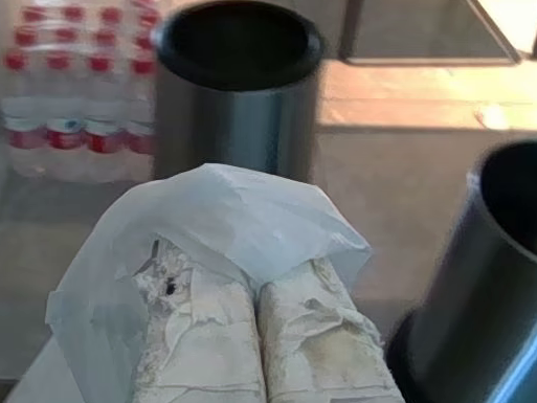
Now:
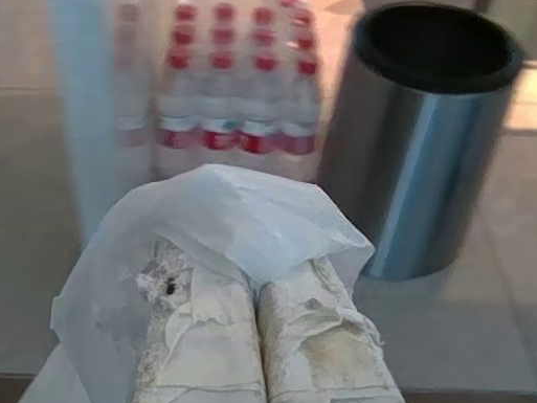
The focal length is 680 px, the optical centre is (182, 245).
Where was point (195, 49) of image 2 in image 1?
[34, 50]
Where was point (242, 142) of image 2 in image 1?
[88, 142]
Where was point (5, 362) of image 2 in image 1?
out of view
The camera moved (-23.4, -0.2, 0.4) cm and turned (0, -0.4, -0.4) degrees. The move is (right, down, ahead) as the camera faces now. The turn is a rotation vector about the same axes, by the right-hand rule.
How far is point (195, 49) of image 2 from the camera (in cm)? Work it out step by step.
In image 1: (34, 50)
Lens distortion: small
Corrected for the turn = (34, 50) rotated by (0, 0.4, 0.4) degrees = (40, 49)
Disparity in x = 40 - 195 = -155 px
Pixels from centre = 40 - 182 = -142 px
Depth = (focal length · move right - pixels from centre · move ahead) / disparity = (680 · (-23.4) - (-142) · 0.4) / (-155) = (-15912 - (-56.8)) / (-155) = -15855.2 / (-155) = 102.3 cm
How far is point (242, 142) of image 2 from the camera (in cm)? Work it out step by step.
In image 1: (88, 142)
Lens distortion: small
Corrected for the turn = (88, 142) rotated by (0, 0.4, 0.4) degrees = (94, 141)
Disparity in x = 94 - 242 = -148 px
Pixels from centre = 94 - 182 = -88 px
Depth = (focal length · move right - pixels from centre · move ahead) / disparity = (680 · (-23.4) - (-88) · 0.4) / (-148) = (-15912 - (-35.2)) / (-148) = -15876.8 / (-148) = 107.3 cm
